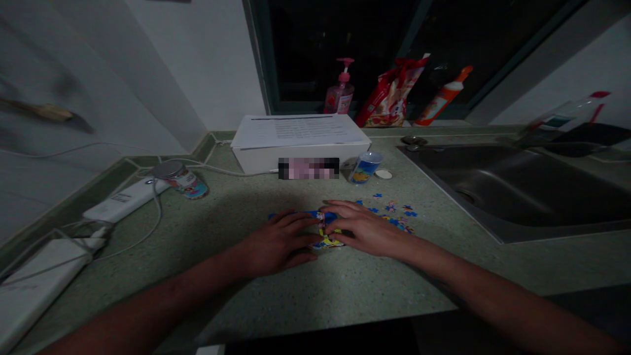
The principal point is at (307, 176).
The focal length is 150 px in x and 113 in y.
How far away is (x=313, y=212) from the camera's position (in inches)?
14.03

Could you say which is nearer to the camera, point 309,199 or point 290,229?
point 290,229

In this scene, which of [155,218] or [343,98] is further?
[343,98]

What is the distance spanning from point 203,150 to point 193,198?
225 mm

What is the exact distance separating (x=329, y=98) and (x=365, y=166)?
35.2 cm

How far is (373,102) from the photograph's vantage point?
53.9cm

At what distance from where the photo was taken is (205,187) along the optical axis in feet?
1.27

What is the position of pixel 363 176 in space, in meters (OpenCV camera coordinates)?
(0.142, -0.001, 0.388)

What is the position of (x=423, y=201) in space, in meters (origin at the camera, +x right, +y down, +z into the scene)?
(0.298, 0.083, 0.390)

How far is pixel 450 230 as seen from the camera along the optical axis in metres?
0.33

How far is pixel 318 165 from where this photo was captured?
429 mm

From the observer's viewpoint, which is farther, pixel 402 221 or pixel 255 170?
pixel 255 170

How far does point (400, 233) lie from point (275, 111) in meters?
0.65

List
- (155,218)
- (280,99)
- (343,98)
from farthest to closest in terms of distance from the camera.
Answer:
(280,99)
(343,98)
(155,218)

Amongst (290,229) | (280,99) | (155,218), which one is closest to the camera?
(290,229)

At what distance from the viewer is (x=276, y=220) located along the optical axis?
281 millimetres

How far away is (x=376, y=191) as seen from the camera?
0.41m

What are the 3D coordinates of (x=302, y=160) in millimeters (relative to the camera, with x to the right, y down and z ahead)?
(-12, -60, 427)

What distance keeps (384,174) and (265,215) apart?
14.38 inches

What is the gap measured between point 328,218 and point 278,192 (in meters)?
0.15

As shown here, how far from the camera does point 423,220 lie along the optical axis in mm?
349

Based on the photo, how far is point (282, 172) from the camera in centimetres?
42.6

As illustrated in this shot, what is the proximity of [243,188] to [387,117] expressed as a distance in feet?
1.88
